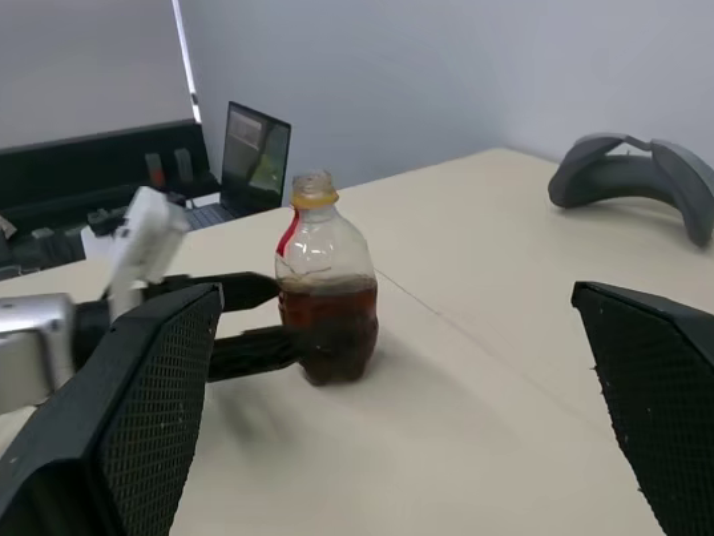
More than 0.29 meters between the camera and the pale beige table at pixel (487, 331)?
Yes
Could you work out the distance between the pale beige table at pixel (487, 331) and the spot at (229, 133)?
Approx. 0.72 meters
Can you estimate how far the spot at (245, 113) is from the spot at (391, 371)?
Approx. 0.68 meters
